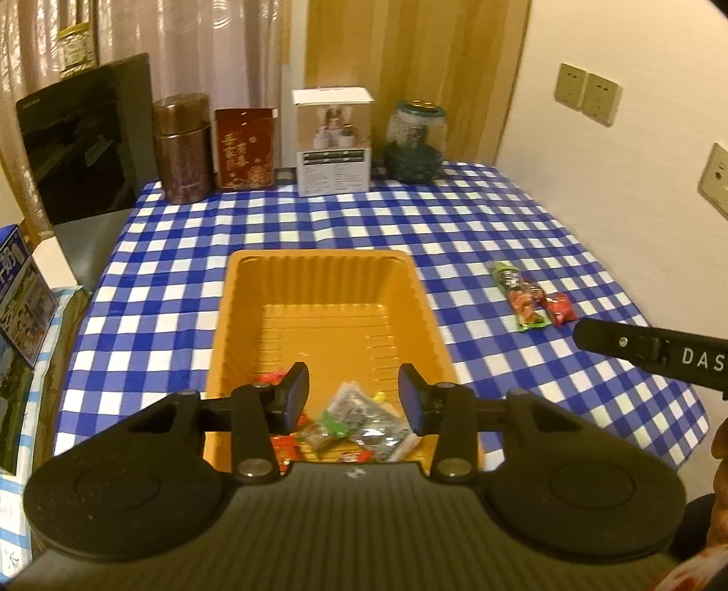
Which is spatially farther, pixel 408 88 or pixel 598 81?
pixel 408 88

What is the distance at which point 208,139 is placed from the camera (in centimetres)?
52.8

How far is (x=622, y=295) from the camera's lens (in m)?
0.468

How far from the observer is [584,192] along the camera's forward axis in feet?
1.792

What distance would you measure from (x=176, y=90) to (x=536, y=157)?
1.398 metres

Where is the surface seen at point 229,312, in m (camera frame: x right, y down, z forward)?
(-0.120, 0.024, 0.308)

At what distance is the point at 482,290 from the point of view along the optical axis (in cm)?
45.5

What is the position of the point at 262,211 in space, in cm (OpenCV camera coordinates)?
(-15.9, -13.2, 56.3)

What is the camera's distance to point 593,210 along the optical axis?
53.3cm

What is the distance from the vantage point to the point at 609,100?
1.382ft

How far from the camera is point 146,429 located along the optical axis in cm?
6.9

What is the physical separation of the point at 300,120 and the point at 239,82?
0.999m

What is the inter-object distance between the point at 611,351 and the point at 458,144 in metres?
0.738

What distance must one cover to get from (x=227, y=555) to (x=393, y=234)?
0.520 metres

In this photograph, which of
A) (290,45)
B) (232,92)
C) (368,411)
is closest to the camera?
(368,411)

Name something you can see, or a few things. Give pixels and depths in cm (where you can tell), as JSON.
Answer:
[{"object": "green snack pack", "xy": [519, 298], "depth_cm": 41.8}, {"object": "white box", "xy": [334, 141], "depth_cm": 54.4}, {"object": "red tin", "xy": [245, 148], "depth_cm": 54.6}, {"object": "dark glass jar", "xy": [415, 143]}, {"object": "red snack pack", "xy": [561, 308], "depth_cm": 40.2}, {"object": "brown canister", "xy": [181, 148], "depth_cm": 49.7}]

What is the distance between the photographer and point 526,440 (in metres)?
0.065

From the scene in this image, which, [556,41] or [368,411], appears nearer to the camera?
[368,411]
